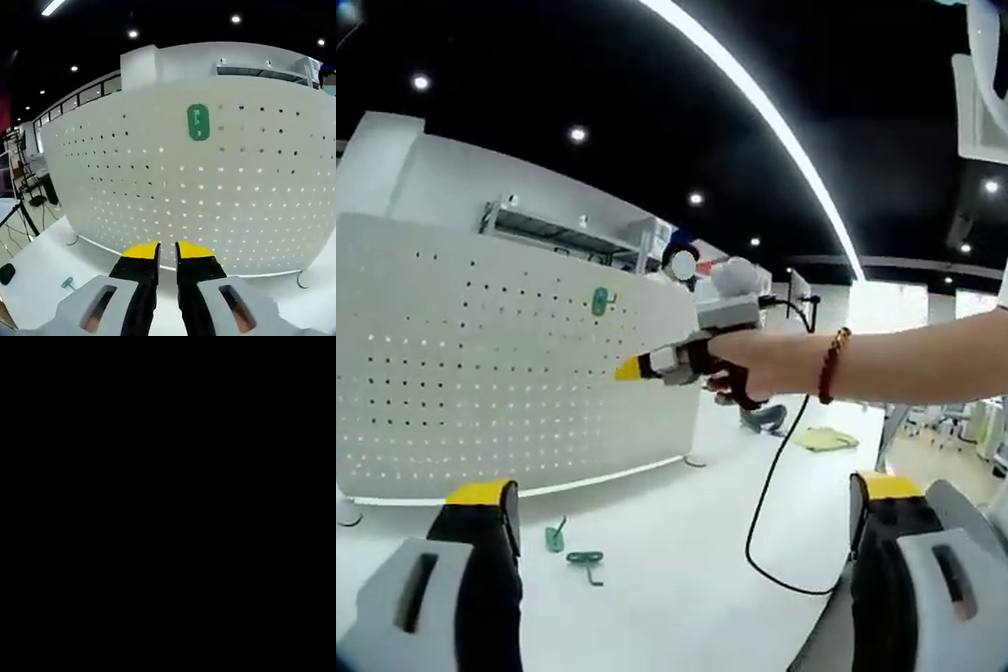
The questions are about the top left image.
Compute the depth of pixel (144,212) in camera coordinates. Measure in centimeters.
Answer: 24.5
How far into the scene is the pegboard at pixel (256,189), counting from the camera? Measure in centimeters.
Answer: 16.9
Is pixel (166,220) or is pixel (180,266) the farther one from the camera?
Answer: pixel (166,220)
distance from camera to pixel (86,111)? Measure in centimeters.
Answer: 21.4
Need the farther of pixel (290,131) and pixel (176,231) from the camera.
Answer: pixel (176,231)
